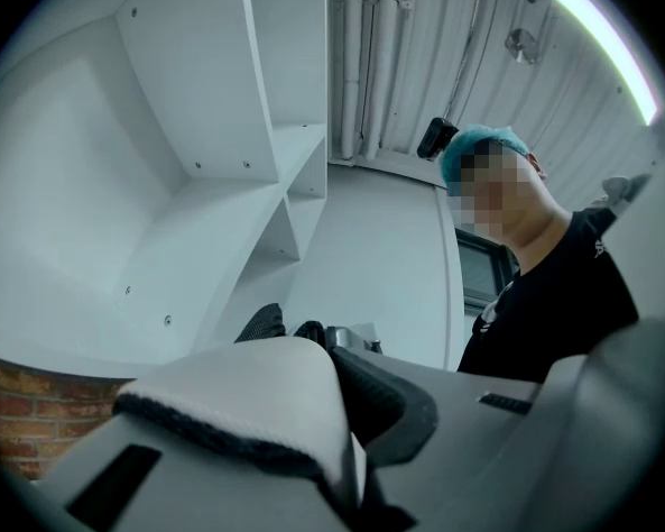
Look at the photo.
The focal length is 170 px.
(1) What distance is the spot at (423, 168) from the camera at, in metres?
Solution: About 1.220 metres
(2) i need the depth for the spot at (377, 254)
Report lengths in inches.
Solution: About 37.4 inches
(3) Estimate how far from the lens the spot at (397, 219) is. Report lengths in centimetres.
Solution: About 108.7 centimetres
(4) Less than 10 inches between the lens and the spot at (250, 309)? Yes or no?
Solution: No
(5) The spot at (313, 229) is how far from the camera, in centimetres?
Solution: About 61.3 centimetres
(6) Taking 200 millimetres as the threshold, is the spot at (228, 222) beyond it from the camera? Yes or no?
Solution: Yes
